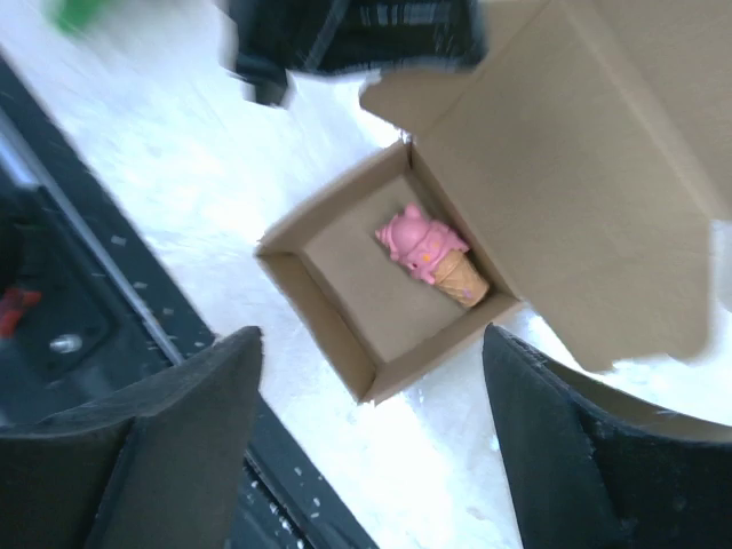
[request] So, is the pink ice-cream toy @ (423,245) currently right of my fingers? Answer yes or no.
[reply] Yes
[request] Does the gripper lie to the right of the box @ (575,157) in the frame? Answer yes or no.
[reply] No
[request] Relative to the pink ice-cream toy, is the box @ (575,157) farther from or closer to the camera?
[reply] Closer
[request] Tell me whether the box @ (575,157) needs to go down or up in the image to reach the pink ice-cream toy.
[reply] Down
